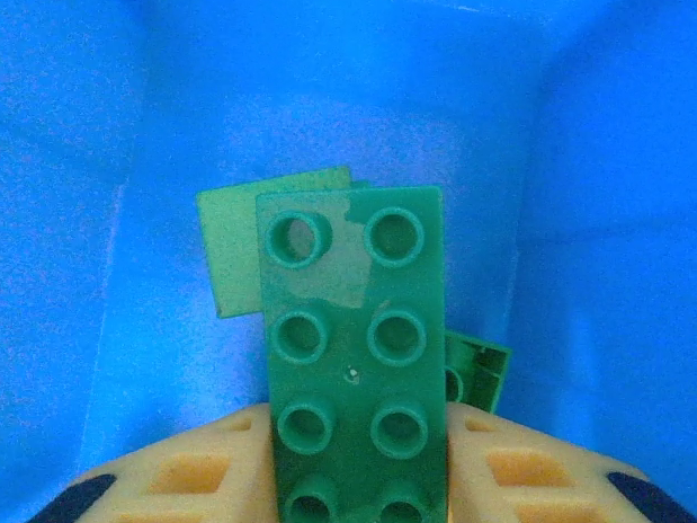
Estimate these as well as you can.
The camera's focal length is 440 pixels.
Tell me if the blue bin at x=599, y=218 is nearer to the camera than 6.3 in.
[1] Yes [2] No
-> 1
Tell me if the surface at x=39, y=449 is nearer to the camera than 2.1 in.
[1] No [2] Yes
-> 1
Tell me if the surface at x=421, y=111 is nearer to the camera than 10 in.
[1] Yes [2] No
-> 1
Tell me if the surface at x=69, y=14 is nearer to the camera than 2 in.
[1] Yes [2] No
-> 2
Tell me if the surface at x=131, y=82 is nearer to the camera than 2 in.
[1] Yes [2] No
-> 2
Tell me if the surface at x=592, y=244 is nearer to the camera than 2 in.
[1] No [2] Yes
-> 1
